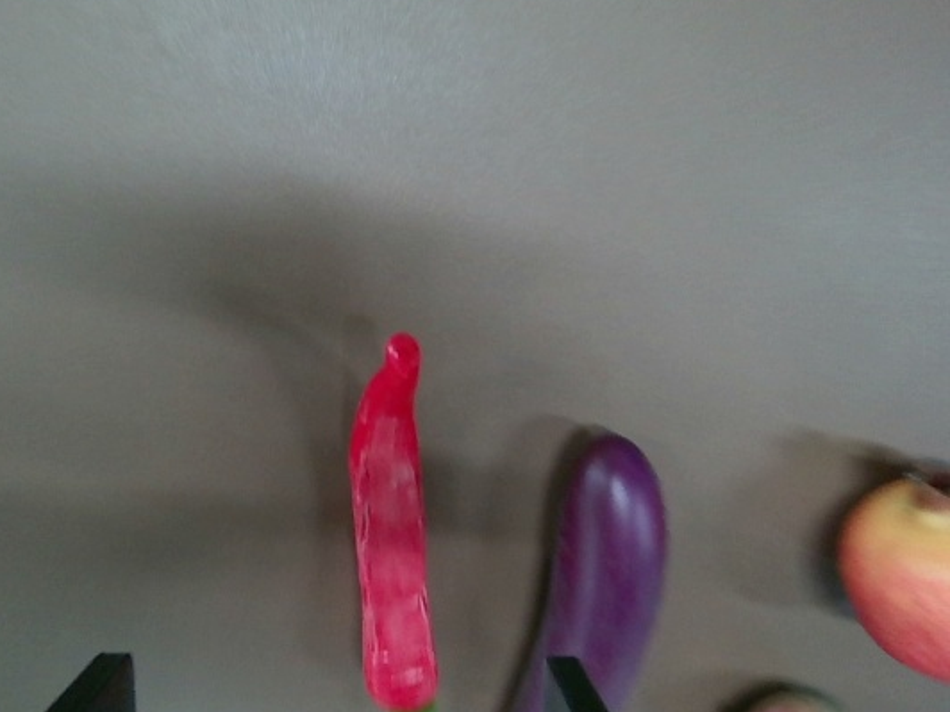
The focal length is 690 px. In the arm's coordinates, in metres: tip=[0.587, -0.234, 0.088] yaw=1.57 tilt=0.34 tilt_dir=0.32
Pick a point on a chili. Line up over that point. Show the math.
Chili: pixel (395, 536)
Spot straight below the gripper: (325, 472)
Error right in the image ≈ 0.023 m
Error up in the image ≈ -0.014 m
Image right, in the arm's axes = (cos(yaw), sin(yaw)) = (cos(1.57), sin(1.57)) = (0.001, 1.000)
Image up, in the arm's axes = (-sin(yaw), cos(yaw)) = (-1.000, 0.001)
Move = error right × image right + error up × image up = 0.023 × (0.001, 1.000) + (-0.014) × (-1.000, 0.001) = (0.014, 0.023) m
Goal = tip + move = (0.587, -0.234) + (0.014, 0.023) = (0.601, -0.211) m
Distance to move = √(0.014² + 0.023²) = 0.027 m
Lined up to begin with (within 0.02 m)? 0.027 ≥ 0.02, so no
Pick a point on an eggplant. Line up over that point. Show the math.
Eggplant: pixel (593, 616)
Spot straight below the gripper: (325, 472)
Error right in the image ≈ 0.095 m
Error up in the image ≈ -0.051 m
Image right, in the arm's axes = (cos(yaw), sin(yaw)) = (cos(1.57), sin(1.57)) = (0.001, 1.000)
Image up, in the arm's axes = (-sin(yaw), cos(yaw)) = (-1.000, 0.001)
Move = error right × image right + error up × image up = 0.095 × (0.001, 1.000) + (-0.051) × (-1.000, 0.001) = (0.051, 0.095) m
Goal = tip + move = (0.587, -0.234) + (0.051, 0.095) = (0.638, -0.139) m
Distance to move = √(0.051² + 0.095²) = 0.108 m
Lined up to begin with (within 0.02 m)? 0.108 ≥ 0.02, so no
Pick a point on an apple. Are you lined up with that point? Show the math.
Apple: pixel (900, 571)
Spot straight below the gripper: (325, 472)
Error right in the image ≈ 0.210 m
Error up in the image ≈ -0.038 m
Image right, in the arm's axes = (cos(yaw), sin(yaw)) = (cos(1.57), sin(1.57)) = (0.001, 1.000)
Image up, in the arm's axes = (-sin(yaw), cos(yaw)) = (-1.000, 0.001)
Move = error right × image right + error up × image up = 0.210 × (0.001, 1.000) + (-0.038) × (-1.000, 0.001) = (0.038, 0.210) m
Goal = tip + move = (0.587, -0.234) + (0.038, 0.210) = (0.625, -0.024) m
Distance to move = √(0.038² + 0.210²) = 0.213 m
Lined up (within 0.02 m)? 0.213 ≥ 0.02, so no
